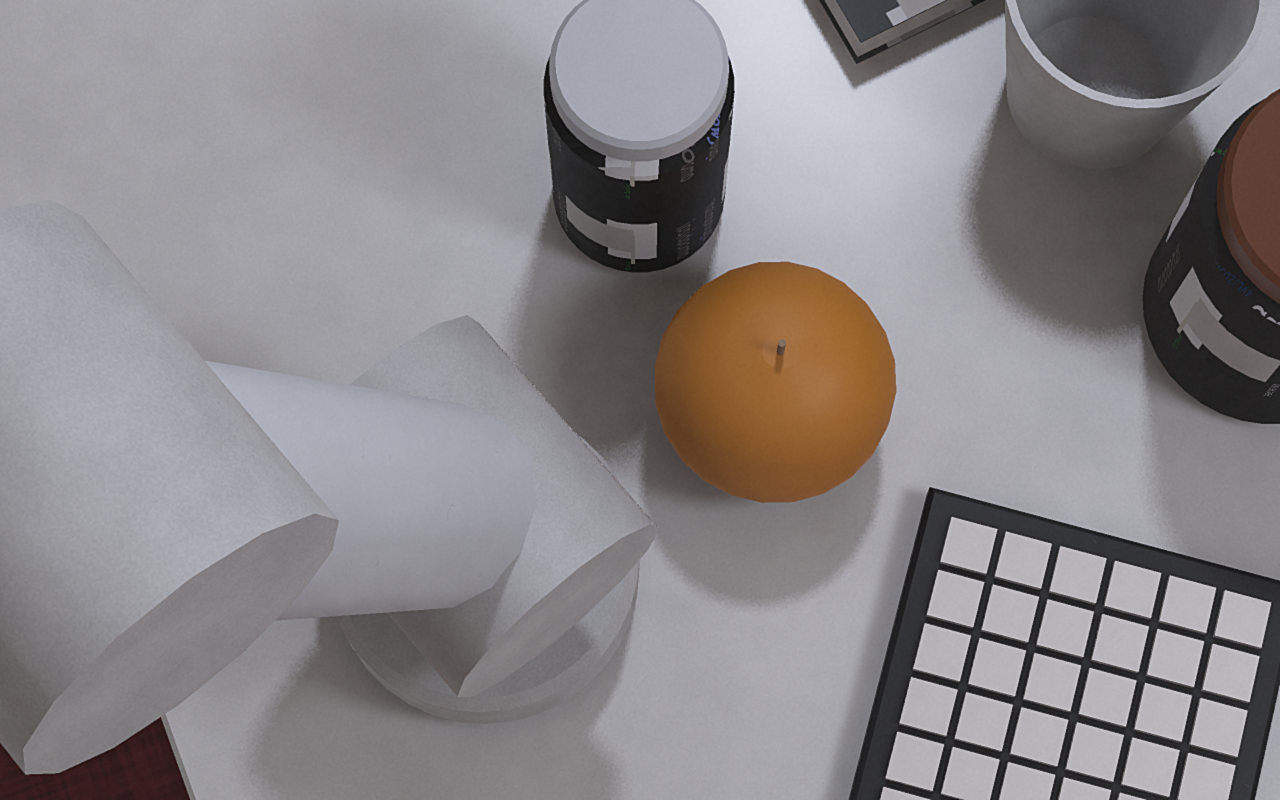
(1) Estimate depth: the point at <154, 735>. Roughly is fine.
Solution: 166 cm.
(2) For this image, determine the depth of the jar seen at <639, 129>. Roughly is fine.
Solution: I'd say 85 cm.
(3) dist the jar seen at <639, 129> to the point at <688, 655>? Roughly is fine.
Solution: Roughly 19 cm in a straight line.
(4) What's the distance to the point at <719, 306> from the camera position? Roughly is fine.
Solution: The camera is 89 cm from the point at <719, 306>.
